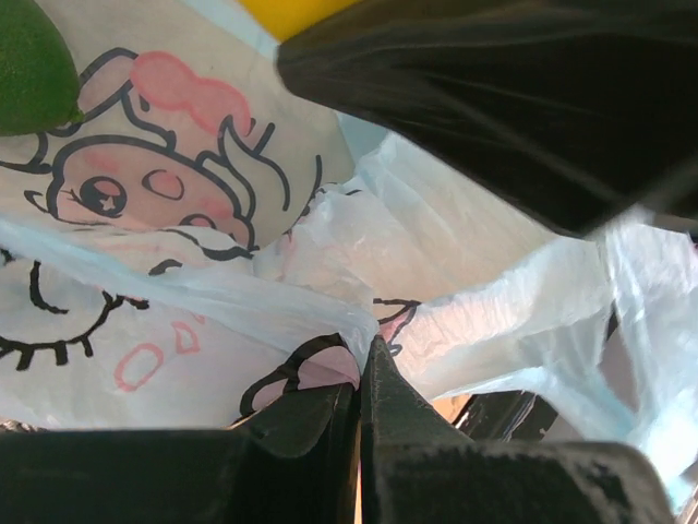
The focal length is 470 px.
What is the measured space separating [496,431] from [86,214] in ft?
1.234

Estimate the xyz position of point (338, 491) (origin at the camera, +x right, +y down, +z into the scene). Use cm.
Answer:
(-0.2, 4.1, 8.4)

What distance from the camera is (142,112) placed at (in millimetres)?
260

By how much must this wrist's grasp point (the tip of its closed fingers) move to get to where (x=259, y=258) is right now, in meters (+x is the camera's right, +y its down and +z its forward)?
(-0.059, -0.028, 0.142)

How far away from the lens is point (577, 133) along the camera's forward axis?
8.0 centimetres

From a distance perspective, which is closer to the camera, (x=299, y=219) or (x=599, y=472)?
(x=599, y=472)

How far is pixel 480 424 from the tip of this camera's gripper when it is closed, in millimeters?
322

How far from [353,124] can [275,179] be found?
0.066 meters

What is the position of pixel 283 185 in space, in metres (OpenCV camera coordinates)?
(-0.041, -0.048, 0.301)

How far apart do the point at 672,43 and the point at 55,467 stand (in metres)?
0.081

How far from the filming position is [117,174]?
0.854ft

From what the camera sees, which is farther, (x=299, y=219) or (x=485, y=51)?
(x=299, y=219)

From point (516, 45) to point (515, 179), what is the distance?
3.3cm

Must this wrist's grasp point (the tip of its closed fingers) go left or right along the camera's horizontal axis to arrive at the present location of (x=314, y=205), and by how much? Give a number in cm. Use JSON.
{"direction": "left", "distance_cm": 2.6}

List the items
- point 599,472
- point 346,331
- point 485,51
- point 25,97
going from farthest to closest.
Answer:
point 25,97
point 346,331
point 485,51
point 599,472

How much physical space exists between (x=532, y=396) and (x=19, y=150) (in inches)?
17.28

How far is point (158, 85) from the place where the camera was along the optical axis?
0.855ft

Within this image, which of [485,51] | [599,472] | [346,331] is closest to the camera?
[599,472]

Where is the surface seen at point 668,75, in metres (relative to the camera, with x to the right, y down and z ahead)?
(0.045, -0.026, 0.063)

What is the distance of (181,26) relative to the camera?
26.1cm

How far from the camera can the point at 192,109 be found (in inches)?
10.65

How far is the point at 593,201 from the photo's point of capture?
89mm

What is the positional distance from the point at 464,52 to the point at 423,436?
0.064 m

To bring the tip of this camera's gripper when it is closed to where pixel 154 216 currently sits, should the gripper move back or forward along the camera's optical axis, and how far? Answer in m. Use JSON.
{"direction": "forward", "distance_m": 0.124}

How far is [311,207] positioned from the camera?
0.986 feet

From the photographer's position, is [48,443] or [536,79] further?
[536,79]

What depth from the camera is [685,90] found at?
0.205 feet
